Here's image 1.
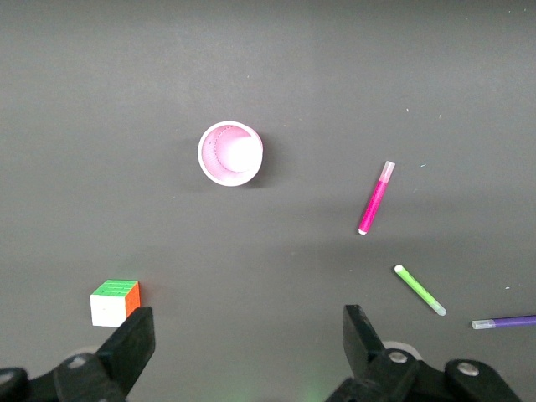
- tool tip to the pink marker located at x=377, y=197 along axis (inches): 15.5
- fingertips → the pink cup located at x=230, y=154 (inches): 16.1
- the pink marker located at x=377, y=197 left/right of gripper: right
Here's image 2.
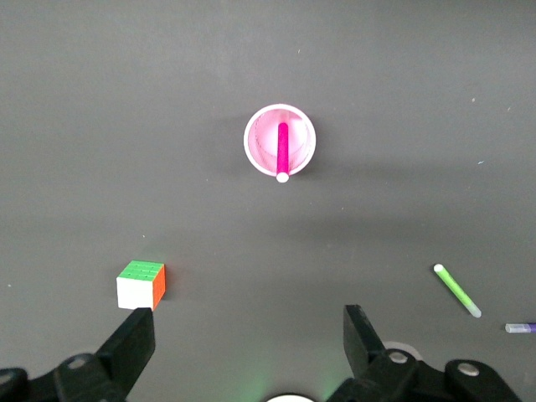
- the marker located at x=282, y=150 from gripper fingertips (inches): 11.2
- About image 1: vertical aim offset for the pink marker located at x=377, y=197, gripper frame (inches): up: 1.5
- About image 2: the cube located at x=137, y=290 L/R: left
